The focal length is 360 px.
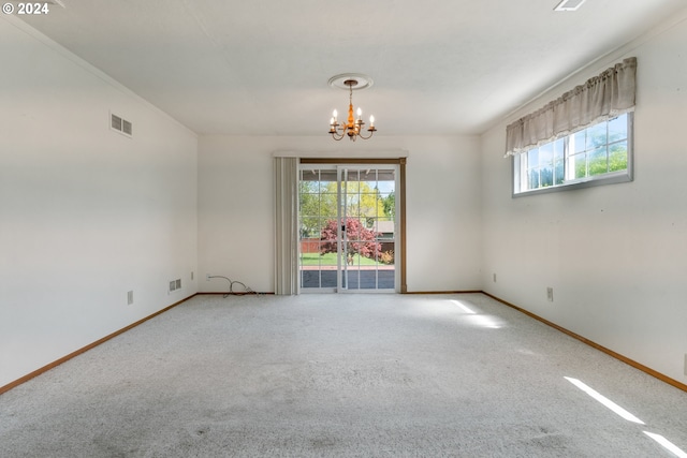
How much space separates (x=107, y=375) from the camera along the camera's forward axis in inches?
105

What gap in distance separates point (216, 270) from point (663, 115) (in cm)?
561

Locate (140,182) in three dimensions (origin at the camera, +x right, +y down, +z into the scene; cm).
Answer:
(-232, -53, 412)

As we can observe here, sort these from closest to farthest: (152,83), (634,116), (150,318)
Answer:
1. (634,116)
2. (152,83)
3. (150,318)

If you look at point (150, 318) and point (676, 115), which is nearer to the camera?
point (676, 115)

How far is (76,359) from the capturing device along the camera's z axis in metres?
2.99

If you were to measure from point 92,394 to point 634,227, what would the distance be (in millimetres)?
4134

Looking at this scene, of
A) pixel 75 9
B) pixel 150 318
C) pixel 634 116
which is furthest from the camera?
pixel 150 318

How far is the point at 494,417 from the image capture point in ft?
6.82

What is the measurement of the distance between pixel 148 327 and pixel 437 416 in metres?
3.25

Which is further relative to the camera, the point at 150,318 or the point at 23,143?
the point at 150,318

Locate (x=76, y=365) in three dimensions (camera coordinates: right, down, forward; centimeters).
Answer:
(-213, 109, 288)

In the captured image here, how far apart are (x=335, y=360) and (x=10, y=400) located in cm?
216

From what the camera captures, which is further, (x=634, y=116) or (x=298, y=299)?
(x=298, y=299)

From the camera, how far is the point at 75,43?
9.36 ft

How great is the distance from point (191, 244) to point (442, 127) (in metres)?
4.23

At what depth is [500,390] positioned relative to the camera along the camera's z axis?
7.91 ft

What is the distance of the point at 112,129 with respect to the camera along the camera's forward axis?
141 inches

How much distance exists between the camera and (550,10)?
2420 millimetres

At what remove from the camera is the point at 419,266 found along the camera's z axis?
5875mm

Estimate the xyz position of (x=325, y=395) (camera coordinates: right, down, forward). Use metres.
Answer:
(-0.12, 1.09, 2.37)

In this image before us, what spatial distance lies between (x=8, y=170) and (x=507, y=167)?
5.28 metres

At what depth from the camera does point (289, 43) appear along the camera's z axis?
9.35ft
